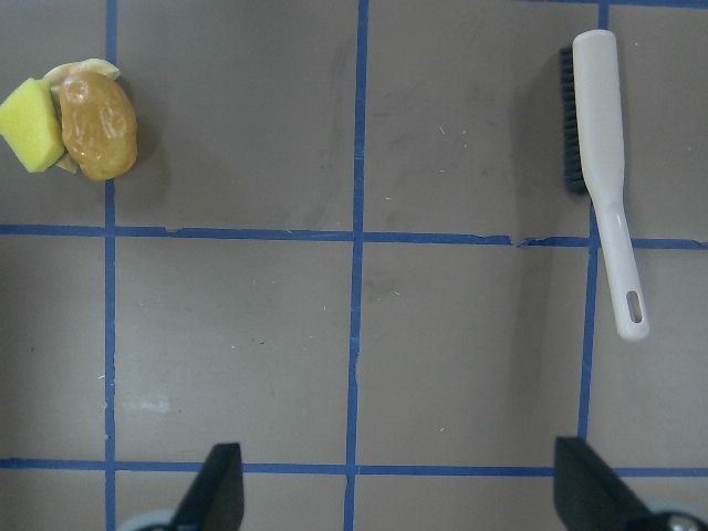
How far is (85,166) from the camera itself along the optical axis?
46.1 cm

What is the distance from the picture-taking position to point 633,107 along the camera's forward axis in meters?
0.503

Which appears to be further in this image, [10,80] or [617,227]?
[10,80]

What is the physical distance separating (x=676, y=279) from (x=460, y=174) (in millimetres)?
244

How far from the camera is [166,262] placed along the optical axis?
505mm

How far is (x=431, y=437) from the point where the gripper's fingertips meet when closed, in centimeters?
38.6

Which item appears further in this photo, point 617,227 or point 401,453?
point 401,453

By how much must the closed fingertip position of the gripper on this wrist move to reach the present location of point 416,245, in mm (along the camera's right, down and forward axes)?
(48, -80, 348)

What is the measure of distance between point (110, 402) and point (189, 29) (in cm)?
37.4

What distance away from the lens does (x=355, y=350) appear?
51.5cm

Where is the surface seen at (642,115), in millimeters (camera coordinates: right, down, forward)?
(282, -150, 504)

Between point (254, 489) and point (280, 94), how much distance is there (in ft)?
1.296

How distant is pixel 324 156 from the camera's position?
1.642ft

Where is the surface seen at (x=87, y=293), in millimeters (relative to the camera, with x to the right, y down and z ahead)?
(-264, 26, 506)

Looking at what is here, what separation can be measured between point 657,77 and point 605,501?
0.515 meters

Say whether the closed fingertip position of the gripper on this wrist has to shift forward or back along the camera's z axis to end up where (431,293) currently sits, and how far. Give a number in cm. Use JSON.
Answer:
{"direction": "forward", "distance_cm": 35.2}

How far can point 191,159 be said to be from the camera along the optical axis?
0.499 meters

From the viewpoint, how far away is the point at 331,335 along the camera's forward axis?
0.513 metres

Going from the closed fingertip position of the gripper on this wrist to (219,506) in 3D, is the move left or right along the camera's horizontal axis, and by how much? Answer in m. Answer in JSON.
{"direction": "left", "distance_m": 0.045}

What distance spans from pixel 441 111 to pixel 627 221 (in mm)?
216

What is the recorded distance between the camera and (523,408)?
20.57 inches

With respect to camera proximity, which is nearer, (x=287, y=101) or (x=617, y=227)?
(x=617, y=227)

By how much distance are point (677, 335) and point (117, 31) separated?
2.067 ft

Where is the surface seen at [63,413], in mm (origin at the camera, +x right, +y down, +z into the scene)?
(-293, 146, 513)

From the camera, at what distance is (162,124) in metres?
0.497
